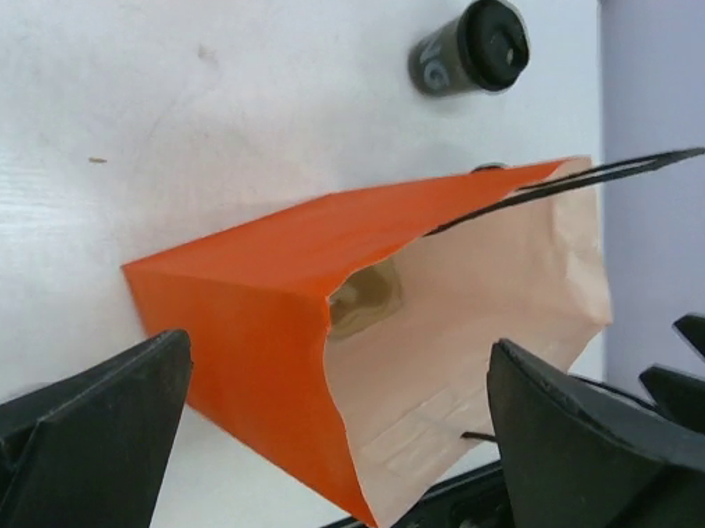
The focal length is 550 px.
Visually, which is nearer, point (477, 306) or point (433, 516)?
point (477, 306)

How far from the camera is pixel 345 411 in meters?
0.326

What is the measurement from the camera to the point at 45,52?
390 mm

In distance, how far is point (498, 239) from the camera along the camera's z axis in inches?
15.16

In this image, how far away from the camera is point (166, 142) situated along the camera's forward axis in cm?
44.0

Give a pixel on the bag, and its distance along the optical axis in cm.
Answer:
(371, 332), 45.5 cm

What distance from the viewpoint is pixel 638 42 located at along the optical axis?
838 mm

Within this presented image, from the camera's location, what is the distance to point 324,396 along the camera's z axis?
0.729ft

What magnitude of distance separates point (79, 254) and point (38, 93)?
0.116m

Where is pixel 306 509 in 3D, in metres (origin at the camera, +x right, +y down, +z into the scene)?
(-0.044, 0.236, 0.516)

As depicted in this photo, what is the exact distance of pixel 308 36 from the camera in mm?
517

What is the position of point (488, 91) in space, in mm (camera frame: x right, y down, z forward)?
(134, -169, 540)

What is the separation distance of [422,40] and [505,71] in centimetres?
11.8

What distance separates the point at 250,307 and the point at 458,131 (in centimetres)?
45.3

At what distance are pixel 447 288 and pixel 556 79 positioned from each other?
460 millimetres

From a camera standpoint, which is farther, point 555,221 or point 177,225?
point 177,225

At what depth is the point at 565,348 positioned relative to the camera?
333 mm
